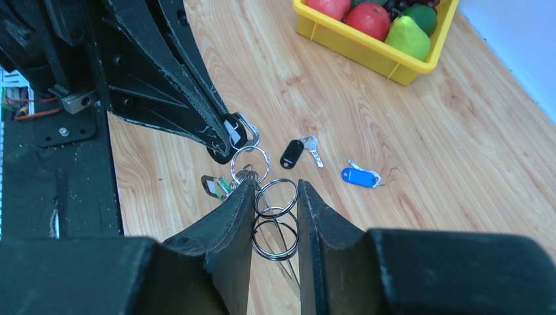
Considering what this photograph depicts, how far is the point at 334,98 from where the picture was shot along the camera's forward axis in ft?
1.489

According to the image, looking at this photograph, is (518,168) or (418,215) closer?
(418,215)

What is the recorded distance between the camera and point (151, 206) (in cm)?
34.6

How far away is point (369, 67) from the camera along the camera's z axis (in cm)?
48.6

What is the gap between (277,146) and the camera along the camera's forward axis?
1.326 feet

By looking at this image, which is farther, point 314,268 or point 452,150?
point 452,150

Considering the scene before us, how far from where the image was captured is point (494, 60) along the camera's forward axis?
1.790 ft

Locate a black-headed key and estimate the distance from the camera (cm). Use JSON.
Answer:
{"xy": [233, 131], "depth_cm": 17.0}

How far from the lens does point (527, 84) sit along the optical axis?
543 millimetres

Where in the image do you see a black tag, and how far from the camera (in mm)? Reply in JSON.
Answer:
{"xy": [292, 153], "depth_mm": 397}

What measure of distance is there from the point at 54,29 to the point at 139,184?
248mm

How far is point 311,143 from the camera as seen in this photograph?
41.1cm

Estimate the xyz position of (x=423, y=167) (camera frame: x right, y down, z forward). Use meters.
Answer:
(0.224, 0.018, 0.421)

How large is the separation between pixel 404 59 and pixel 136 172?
0.417 meters

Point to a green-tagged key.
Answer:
(217, 186)

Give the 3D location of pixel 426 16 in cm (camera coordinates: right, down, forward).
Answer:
(26.0, -24.0, 47.9)

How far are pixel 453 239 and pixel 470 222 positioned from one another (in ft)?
1.464

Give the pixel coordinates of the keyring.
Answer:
(275, 239)

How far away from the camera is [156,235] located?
1.091 ft

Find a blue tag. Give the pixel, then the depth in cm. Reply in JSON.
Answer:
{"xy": [360, 176], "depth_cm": 39.4}

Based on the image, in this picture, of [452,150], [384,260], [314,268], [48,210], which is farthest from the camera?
[452,150]

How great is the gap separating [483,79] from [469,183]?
0.760 ft
